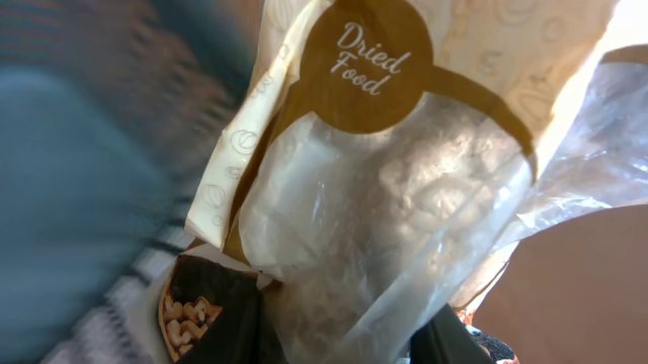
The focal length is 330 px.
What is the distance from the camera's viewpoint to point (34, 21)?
1.119 feet

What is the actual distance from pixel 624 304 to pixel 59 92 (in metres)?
1.024

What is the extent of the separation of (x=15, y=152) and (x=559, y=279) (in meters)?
0.957

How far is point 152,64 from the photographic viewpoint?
16.22 inches

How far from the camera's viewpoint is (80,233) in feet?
1.129

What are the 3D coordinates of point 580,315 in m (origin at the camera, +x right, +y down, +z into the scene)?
(0.615, 0.321, 0.783)

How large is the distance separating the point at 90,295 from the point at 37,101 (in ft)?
0.685

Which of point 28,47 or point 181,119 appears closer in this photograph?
point 28,47

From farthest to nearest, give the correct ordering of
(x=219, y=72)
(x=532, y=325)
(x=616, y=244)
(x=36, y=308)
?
(x=532, y=325), (x=616, y=244), (x=219, y=72), (x=36, y=308)

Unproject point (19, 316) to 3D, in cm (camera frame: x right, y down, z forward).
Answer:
(-29.1, 12.8, 31.1)

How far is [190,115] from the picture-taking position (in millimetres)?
434

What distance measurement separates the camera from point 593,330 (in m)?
0.793

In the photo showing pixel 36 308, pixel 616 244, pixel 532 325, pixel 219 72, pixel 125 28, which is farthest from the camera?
pixel 532 325

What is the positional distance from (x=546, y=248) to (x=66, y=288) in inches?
31.79

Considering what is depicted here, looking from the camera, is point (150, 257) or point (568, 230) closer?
point (150, 257)

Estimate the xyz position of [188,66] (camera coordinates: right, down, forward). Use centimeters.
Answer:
(-18.3, -15.7, 43.9)

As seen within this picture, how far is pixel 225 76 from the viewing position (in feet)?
1.532

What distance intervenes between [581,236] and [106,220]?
2.503 ft

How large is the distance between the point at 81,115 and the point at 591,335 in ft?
3.725

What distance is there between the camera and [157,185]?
1.277ft

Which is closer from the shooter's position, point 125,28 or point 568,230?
point 125,28

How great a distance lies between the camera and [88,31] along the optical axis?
0.374 m

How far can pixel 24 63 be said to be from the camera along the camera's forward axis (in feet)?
1.085
